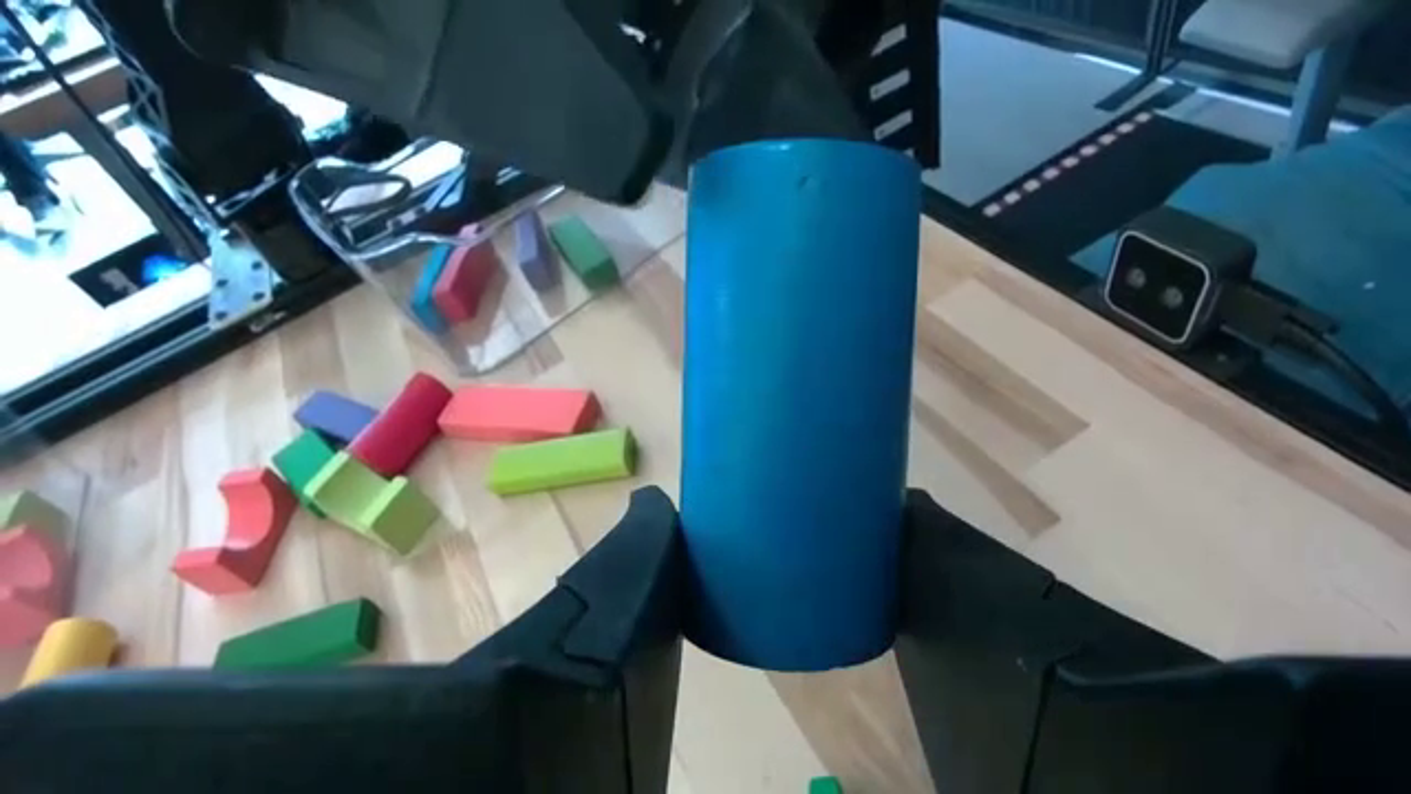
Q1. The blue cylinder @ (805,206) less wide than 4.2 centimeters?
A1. Yes.

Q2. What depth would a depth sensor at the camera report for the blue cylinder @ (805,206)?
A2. Approximately 8.2 centimeters.

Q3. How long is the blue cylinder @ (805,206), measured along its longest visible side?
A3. I'd put the blue cylinder @ (805,206) at 6.3 centimeters.

